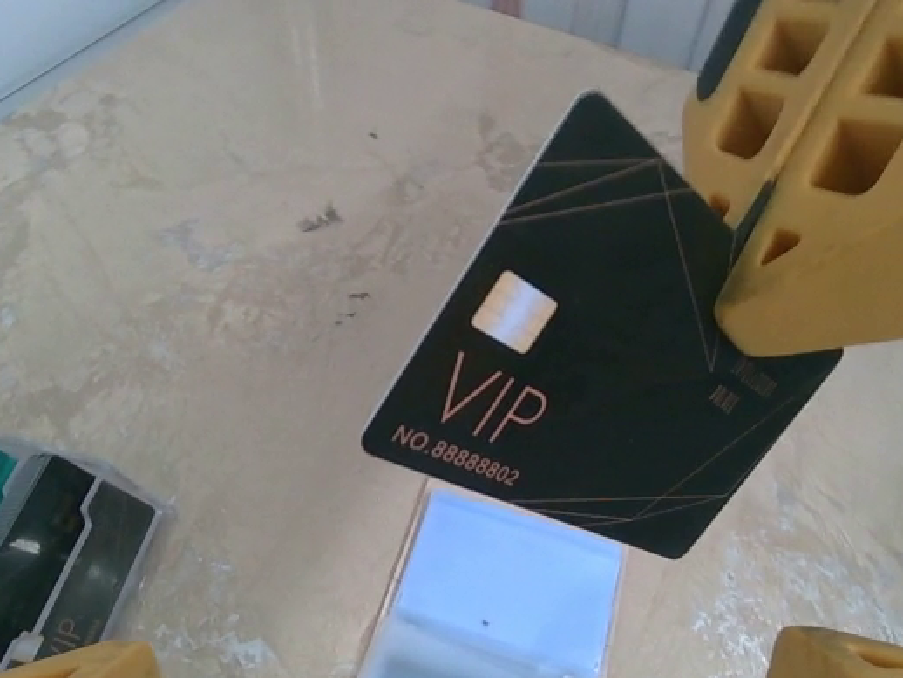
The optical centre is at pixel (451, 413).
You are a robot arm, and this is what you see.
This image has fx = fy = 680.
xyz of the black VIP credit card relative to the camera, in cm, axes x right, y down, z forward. [2.0, -0.2, 10.4]
